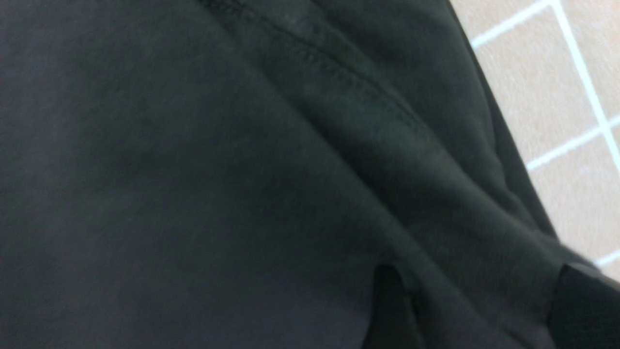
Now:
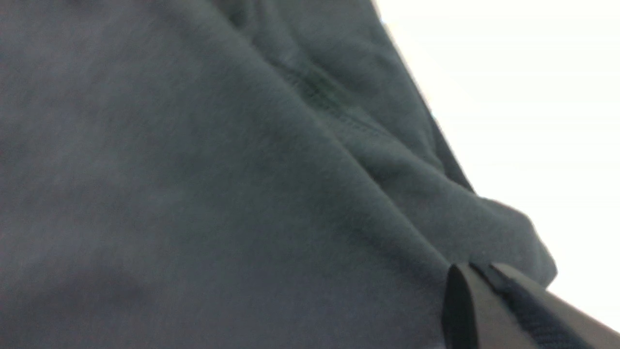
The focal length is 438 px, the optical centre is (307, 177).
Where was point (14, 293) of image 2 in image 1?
out of view
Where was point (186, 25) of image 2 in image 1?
out of view
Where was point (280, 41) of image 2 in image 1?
out of view
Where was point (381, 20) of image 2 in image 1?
out of view
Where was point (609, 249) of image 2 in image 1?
out of view
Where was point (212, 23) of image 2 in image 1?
out of view
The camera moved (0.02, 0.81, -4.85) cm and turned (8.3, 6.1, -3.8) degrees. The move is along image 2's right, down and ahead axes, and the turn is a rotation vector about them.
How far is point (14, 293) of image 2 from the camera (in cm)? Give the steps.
Same point in image 1: out of view, so can't triangulate
Depth ≈ 15.1 cm
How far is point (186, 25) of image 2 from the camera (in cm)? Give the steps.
Same point in image 1: out of view, so can't triangulate
Depth ≈ 16.8 cm
